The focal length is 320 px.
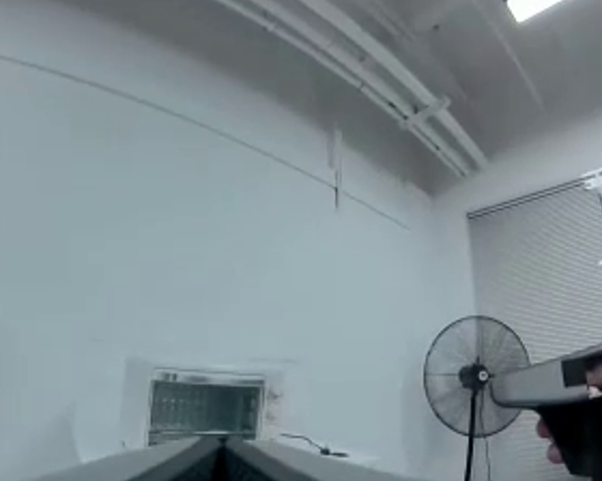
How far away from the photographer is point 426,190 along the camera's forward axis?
10.313 ft

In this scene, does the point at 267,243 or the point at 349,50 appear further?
the point at 349,50

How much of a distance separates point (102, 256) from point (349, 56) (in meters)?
1.701

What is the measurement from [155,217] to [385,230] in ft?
5.500

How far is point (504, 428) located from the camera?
185.1cm

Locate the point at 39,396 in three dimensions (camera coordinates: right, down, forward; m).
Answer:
(-0.835, 0.507, 0.754)

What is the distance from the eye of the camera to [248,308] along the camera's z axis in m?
1.425

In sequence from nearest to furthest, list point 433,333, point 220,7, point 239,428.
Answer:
point 239,428
point 220,7
point 433,333

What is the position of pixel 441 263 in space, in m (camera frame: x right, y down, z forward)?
(1.256, 0.181, 2.910)

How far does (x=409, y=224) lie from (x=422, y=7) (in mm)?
1725

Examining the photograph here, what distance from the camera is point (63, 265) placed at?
3.051ft

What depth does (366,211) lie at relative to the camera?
2.297 metres

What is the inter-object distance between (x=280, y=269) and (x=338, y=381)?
0.705m

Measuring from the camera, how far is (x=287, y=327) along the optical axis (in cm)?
155.0

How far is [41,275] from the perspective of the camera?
0.869 m

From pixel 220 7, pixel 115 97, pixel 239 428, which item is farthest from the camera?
pixel 220 7

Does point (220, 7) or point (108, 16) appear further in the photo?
point (220, 7)

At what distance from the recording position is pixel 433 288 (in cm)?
272.5

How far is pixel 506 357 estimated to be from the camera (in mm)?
2036

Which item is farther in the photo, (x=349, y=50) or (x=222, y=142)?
(x=349, y=50)

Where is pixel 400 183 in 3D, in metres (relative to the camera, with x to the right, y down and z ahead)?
(0.842, -0.480, 2.794)

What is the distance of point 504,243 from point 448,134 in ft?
3.171

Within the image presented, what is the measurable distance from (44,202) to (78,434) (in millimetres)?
858
